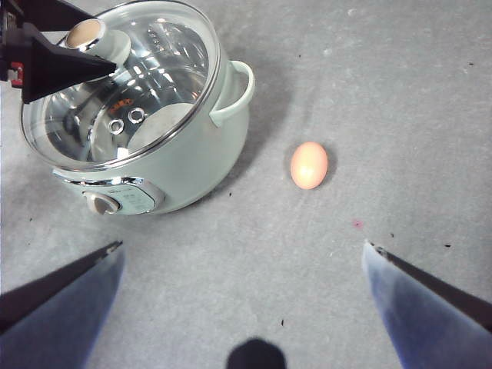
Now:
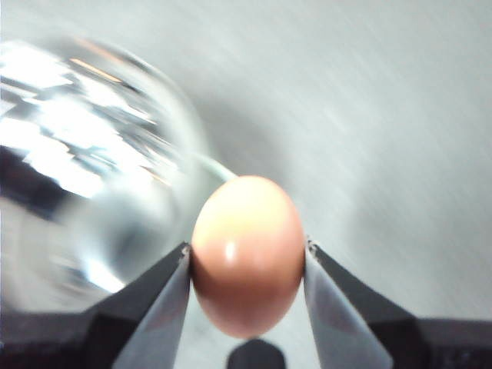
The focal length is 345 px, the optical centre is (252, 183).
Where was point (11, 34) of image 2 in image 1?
hidden
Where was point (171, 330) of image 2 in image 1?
on the gripper
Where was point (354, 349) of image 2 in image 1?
on the gripper
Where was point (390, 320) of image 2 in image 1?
on the gripper
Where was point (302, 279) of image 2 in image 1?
on the gripper
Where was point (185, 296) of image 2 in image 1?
on the gripper
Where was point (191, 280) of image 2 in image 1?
on the gripper
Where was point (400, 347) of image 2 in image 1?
on the gripper
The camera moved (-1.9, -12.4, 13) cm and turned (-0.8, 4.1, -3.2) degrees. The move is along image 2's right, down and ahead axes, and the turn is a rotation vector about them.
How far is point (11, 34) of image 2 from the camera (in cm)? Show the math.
Match in image 1: hidden, so can't triangulate
Depth by eye ≈ 53.6 cm
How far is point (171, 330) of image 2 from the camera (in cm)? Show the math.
Match in image 1: it moves with the camera, so can't triangulate
Depth by eye ≈ 10.1 cm
